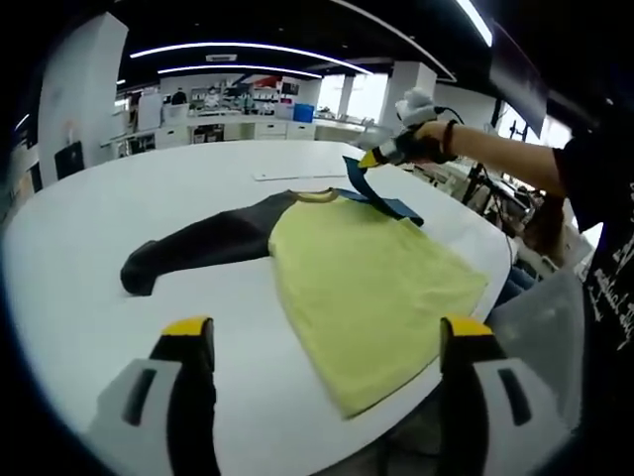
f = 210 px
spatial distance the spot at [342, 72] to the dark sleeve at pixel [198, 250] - 683.5 centimetres
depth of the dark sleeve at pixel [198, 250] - 25.9 centimetres
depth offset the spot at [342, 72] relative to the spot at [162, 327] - 478.7 centimetres
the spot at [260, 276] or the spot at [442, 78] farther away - the spot at [442, 78]
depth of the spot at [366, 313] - 24.3 centimetres
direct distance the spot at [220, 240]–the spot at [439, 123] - 39.3 centimetres
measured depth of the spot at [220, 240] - 28.3 centimetres
